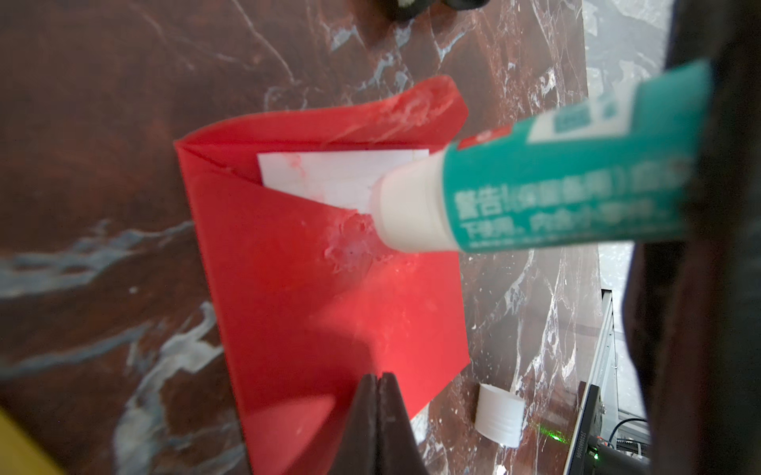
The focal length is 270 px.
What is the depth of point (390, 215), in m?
0.06
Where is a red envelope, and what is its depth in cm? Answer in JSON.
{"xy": [331, 307], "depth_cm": 8.8}
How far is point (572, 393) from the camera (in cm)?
32.1
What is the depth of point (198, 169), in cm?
6.4
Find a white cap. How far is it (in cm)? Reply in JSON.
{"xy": [500, 408], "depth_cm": 14.4}
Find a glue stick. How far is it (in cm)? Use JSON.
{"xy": [580, 175], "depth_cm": 3.9}
